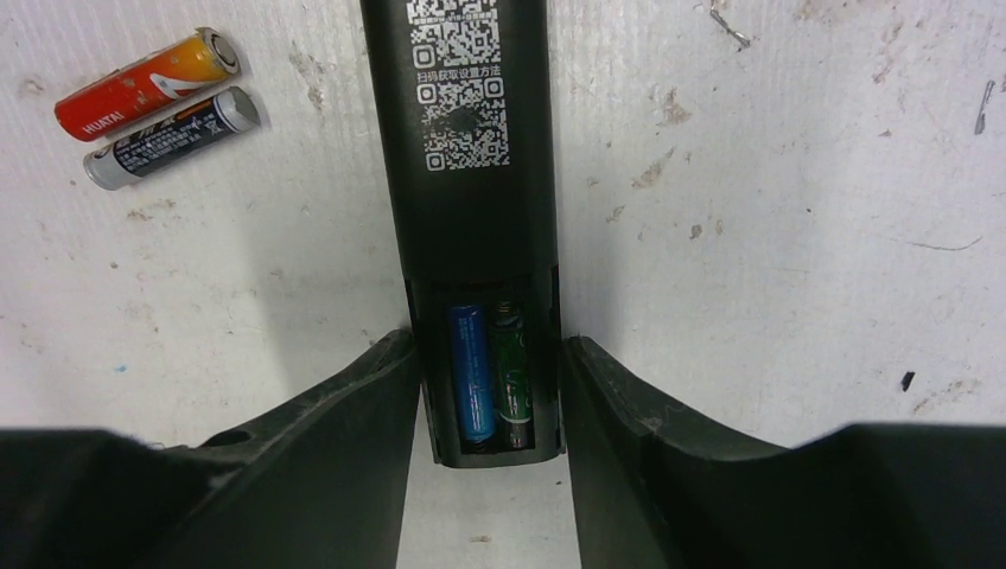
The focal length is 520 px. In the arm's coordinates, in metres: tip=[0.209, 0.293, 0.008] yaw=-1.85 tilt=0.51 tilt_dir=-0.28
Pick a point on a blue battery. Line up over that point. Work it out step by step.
Blue battery: pixel (466, 317)
Where the gripper would land: (488, 346)
Offset right in the picture ≈ -0.005 m
Offset up in the picture ≈ 0.015 m
Picture right, in the arm's axes = (cos(yaw), sin(yaw)) = (cos(-1.85), sin(-1.85)) = (-0.276, -0.961)
Picture up, in the arm's axes = (-sin(yaw), cos(yaw)) = (0.961, -0.276)
Move = offset right × picture right + offset up × picture up = -0.005 × (-0.276, -0.961) + 0.015 × (0.961, -0.276) = (0.016, 0.001) m
Goal = tip + move = (0.209, 0.293) + (0.016, 0.001) = (0.225, 0.294) m
Length of the move = √(0.016² + 0.001²) = 0.016 m
Lined up to begin with (within 0.02 m)? 0.016 < 0.02, so yes
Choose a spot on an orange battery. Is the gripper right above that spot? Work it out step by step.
Orange battery: pixel (190, 65)
Where the gripper would land: (488, 346)
Offset right in the picture ≈ -0.067 m
Offset up in the picture ≈ 0.075 m
Picture right, in the arm's axes = (cos(yaw), sin(yaw)) = (cos(-1.85), sin(-1.85)) = (-0.276, -0.961)
Picture up, in the arm's axes = (-sin(yaw), cos(yaw)) = (0.961, -0.276)
Move = offset right × picture right + offset up × picture up = -0.067 × (-0.276, -0.961) + 0.075 × (0.961, -0.276) = (0.091, 0.044) m
Goal = tip + move = (0.209, 0.293) + (0.091, 0.044) = (0.300, 0.337) m
Length of the move = √(0.091² + 0.044²) = 0.101 m
Lined up (within 0.02 m)? 0.101 ≥ 0.02, so no
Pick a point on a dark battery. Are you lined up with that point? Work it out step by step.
Dark battery: pixel (218, 117)
Where the gripper would land: (488, 346)
Offset right in the picture ≈ -0.063 m
Offset up in the picture ≈ 0.064 m
Picture right, in the arm's axes = (cos(yaw), sin(yaw)) = (cos(-1.85), sin(-1.85)) = (-0.276, -0.961)
Picture up, in the arm's axes = (-sin(yaw), cos(yaw)) = (0.961, -0.276)
Move = offset right × picture right + offset up × picture up = -0.063 × (-0.276, -0.961) + 0.064 × (0.961, -0.276) = (0.079, 0.043) m
Goal = tip + move = (0.209, 0.293) + (0.079, 0.043) = (0.288, 0.336) m
Length of the move = √(0.079² + 0.043²) = 0.090 m
Lined up (within 0.02 m)? 0.090 ≥ 0.02, so no
